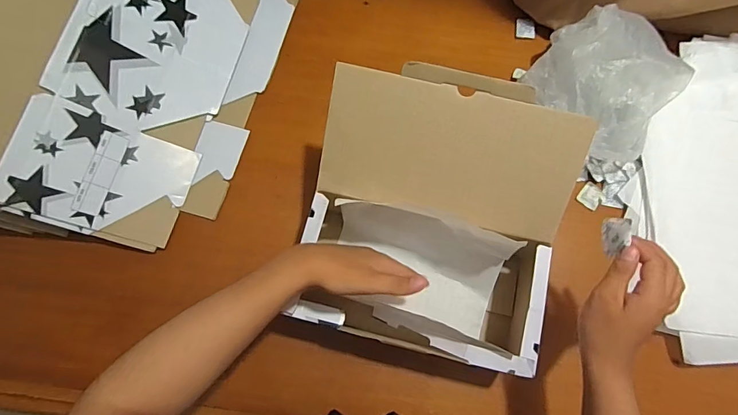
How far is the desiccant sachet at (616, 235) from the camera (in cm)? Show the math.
Opposite edges: (615, 217), (615, 256)
Actual size ≈ 3.7 cm
Size in the image = 256 − 217 = 39 px
Focal length ≈ 410 px
Distance from the camera = focal length × actual size / size in the image = 410 × 3.7 / 39 = 38.9 cm
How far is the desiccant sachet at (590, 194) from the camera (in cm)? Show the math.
Opposite edges: (598, 185), (584, 206)
Actual size ≈ 3.7 cm
Size in the image = √((598 − 584)² + (206 − 185)²) = 25 px
Distance from the camera = focal length × actual size / size in the image = 410 × 3.7 / 25 = 60.7 cm
